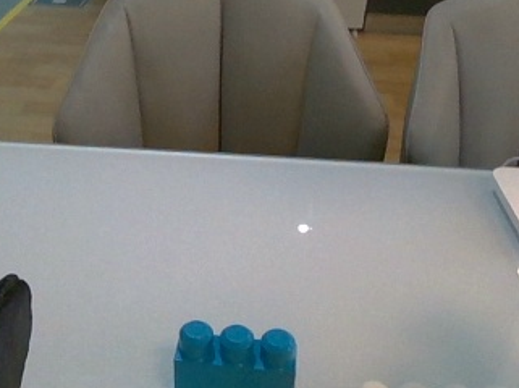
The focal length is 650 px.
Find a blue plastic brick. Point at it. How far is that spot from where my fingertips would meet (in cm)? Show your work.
Where the fingertips would meet: at (289, 302), depth ≈ 10.2 cm
Blue plastic brick: at (228, 364), depth ≈ 49.6 cm
Ahead = object depth - fingertip depth = 49.6 - 10.2 = 39.4 cm
Right of the fingertips ≈ -1.2 cm
Down from the fingertips ≈ 13.1 cm
Distance = √(ahead² + right² + down²) = √(39.4² + (-1.2)² + 13.1²) = 41.5 cm
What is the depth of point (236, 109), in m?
0.971
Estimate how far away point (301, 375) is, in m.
0.545
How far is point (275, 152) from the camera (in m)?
0.977
